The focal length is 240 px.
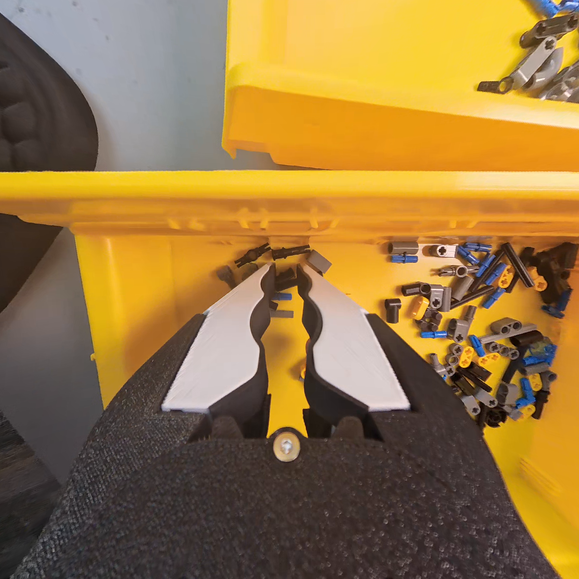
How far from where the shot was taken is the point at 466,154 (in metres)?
0.075

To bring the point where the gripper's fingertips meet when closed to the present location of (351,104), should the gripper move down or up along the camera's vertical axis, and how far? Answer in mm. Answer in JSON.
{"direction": "up", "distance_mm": 25}

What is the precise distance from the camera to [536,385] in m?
0.174

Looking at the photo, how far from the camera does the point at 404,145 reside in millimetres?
75

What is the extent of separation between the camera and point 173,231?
101 millimetres

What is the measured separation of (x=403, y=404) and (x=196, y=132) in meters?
0.167

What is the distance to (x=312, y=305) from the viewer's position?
0.101 meters

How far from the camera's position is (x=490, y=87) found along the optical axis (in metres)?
0.133

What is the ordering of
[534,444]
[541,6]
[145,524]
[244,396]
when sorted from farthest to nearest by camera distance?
1. [534,444]
2. [541,6]
3. [244,396]
4. [145,524]

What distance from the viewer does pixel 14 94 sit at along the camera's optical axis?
11.9cm

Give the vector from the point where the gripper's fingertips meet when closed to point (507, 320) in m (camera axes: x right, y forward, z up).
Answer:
(0.146, 0.010, -0.035)

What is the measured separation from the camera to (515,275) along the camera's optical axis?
157 mm

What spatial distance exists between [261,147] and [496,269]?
0.161 m

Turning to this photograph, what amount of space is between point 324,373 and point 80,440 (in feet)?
0.704

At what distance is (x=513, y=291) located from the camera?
0.162 meters

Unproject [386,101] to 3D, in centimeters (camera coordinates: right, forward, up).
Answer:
(2.0, 5.0, 3.9)

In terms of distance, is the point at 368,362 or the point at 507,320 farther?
the point at 507,320

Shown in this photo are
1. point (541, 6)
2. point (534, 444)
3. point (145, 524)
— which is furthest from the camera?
point (534, 444)

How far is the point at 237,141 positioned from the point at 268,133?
18mm

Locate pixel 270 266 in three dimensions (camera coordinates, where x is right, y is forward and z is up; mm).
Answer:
(-10, 127, 12)

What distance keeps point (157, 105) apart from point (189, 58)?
3.0 centimetres

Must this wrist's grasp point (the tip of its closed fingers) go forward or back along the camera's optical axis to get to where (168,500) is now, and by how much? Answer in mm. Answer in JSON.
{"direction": "back", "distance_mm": 109}

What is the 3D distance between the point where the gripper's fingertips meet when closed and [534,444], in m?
0.229

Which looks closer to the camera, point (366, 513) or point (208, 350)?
point (366, 513)

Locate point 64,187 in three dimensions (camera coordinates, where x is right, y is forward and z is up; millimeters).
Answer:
(-48, 52, 22)

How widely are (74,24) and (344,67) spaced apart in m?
0.146

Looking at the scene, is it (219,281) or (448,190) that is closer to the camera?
(448,190)
